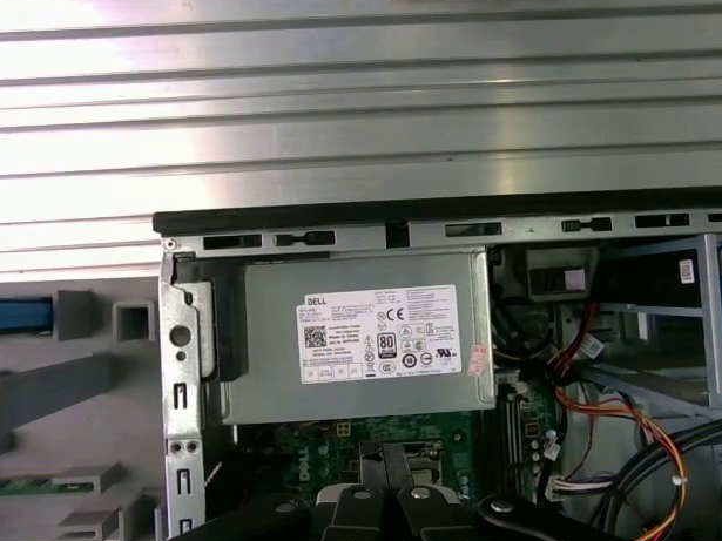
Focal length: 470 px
Q: Estimate how far from the lens the power supply at (361, 338) is. Say it as you would aloud.
A: twenty-two centimetres
Q: Estimate how far from the lens the spot at pixel (193, 399) is. Say it as you would aloud.
A: twenty centimetres
Q: Estimate how far from the lens the spot at pixel (115, 472) is. Say it as you would aloud.
A: thirty-six centimetres
Q: Estimate how far from the lens the spot at pixel (517, 241) is. Say it as you would aloud.
A: twenty-two centimetres
Q: Estimate how far from the lens the spot at pixel (581, 308) is. Say it as you would aloud.
A: thirty-six centimetres
Q: Estimate how far from the lens the spot at pixel (463, 143) is. Say it as you would aloud.
A: thirty-nine centimetres
